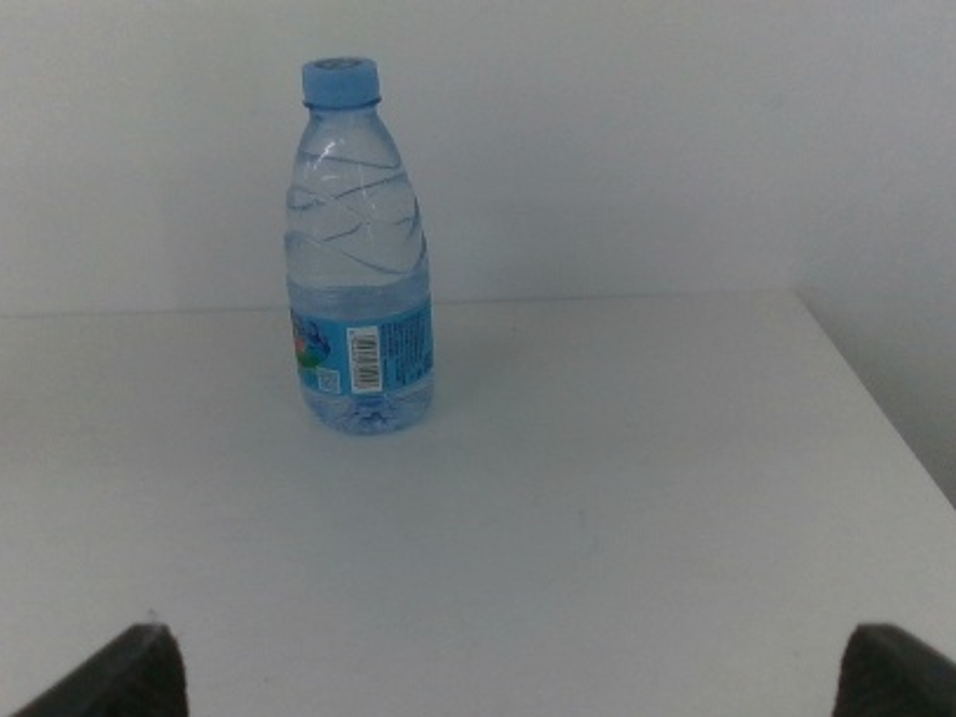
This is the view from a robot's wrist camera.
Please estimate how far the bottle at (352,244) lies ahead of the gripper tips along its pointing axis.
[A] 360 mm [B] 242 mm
[A] 360 mm
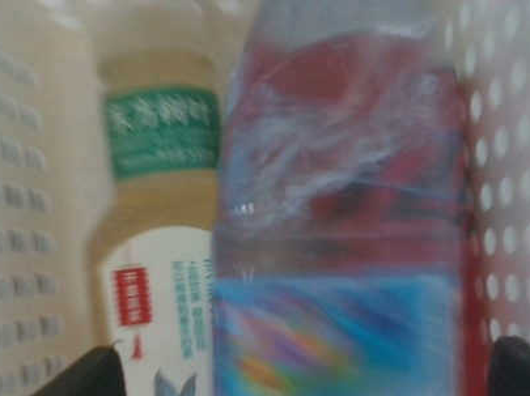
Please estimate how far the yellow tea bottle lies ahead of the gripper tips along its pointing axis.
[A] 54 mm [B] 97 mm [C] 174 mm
[B] 97 mm
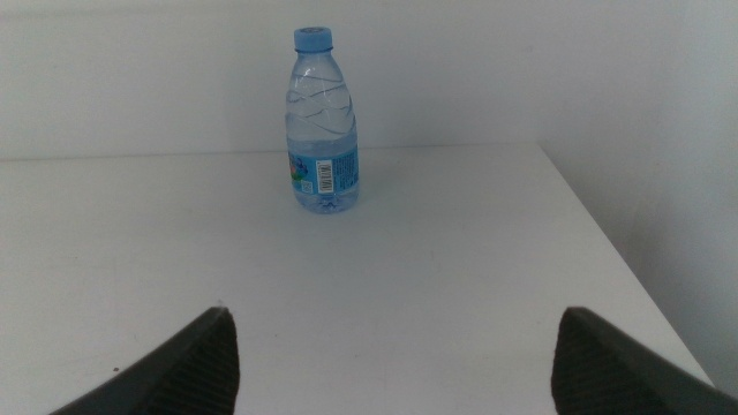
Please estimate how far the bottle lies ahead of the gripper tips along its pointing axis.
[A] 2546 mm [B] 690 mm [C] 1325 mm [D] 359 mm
[D] 359 mm
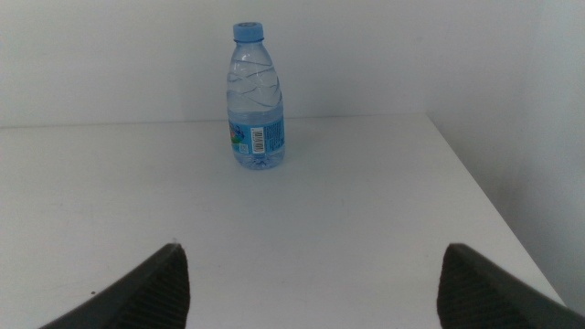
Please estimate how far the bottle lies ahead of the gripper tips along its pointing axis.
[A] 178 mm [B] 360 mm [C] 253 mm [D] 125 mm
[B] 360 mm
